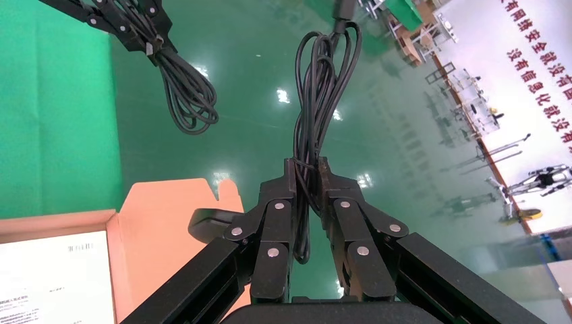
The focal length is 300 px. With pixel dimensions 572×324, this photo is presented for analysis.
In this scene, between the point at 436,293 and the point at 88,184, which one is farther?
the point at 88,184

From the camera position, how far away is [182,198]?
1.768ft

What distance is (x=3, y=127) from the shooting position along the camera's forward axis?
1.457 ft

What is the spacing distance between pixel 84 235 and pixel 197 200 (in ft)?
0.605

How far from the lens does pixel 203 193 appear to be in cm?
57.2

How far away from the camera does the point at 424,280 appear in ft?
0.291

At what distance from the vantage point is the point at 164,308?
0.072 meters

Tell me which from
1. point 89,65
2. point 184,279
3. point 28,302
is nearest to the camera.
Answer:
point 184,279

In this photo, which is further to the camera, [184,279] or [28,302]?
[28,302]

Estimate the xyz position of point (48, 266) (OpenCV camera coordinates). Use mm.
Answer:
(-333, 141, 405)

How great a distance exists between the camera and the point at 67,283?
0.411m

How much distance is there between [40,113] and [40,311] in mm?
308

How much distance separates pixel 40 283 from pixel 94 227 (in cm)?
9.6

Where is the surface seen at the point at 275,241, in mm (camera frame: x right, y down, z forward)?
(-4, 25, 95)

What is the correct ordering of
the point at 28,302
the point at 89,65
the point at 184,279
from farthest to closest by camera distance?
the point at 89,65 → the point at 28,302 → the point at 184,279

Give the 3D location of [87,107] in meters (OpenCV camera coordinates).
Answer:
(-0.372, -0.107, 0.541)

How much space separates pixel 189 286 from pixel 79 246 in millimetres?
471

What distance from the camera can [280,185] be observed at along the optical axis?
13.1 cm

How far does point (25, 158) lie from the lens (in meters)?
0.446

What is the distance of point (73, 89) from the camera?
1.760ft

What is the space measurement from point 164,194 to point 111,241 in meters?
0.109

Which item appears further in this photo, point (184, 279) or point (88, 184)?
point (88, 184)

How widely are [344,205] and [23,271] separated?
1.575ft
